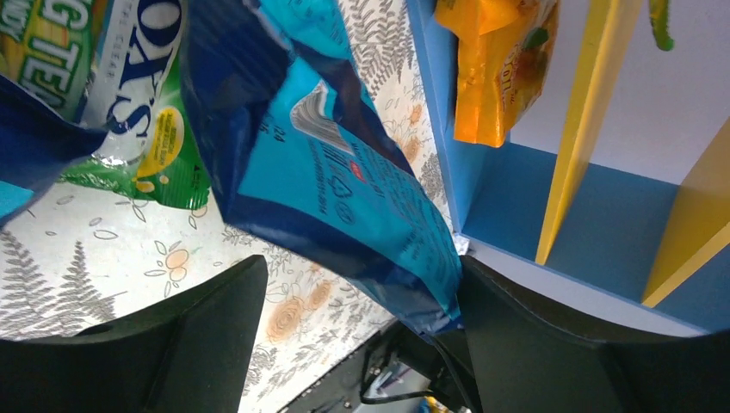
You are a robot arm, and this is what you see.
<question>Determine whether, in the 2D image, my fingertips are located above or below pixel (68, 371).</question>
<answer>In the 2D image, the fingertips are above pixel (68, 371).</answer>
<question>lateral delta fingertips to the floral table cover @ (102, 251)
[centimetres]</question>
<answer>The sideways correction needed to align the end effector with the floral table cover @ (102, 251) is 11.9 centimetres to the left.</answer>
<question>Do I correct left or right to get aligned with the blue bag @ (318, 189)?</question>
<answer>From the hand's current position, the blue bag @ (318, 189) is to the left.</answer>
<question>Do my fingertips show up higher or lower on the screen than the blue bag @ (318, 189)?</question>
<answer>In the photo, the fingertips appear lower than the blue bag @ (318, 189).</answer>
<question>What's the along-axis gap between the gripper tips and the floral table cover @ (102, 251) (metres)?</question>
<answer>Depth-wise, along the approach, the floral table cover @ (102, 251) lies in front of the fingers by 0.012 metres.</answer>
